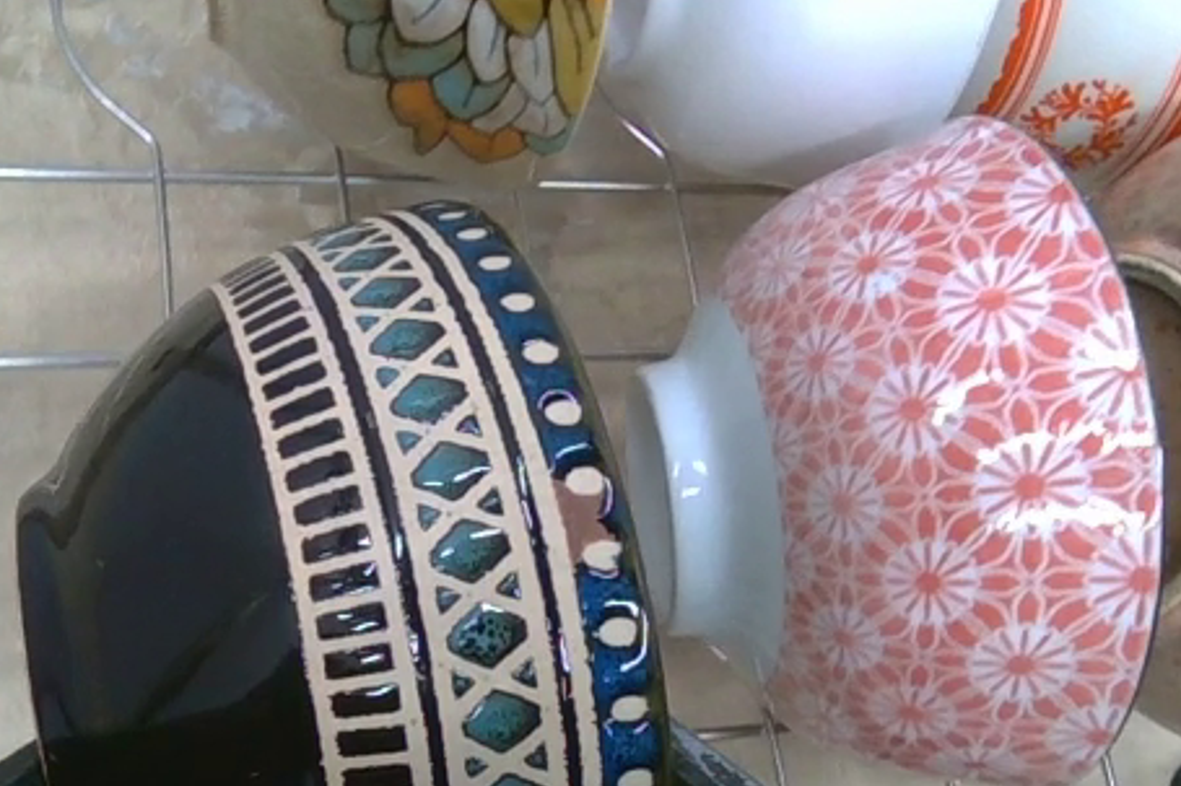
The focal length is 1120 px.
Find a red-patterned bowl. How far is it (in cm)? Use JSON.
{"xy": [896, 488], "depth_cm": 15.2}
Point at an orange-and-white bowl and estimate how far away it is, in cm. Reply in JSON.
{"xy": [1148, 11], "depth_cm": 20.5}
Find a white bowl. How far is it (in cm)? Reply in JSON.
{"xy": [795, 24], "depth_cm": 19.5}
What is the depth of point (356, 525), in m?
0.101
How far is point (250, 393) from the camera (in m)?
0.108
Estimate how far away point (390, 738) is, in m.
0.101
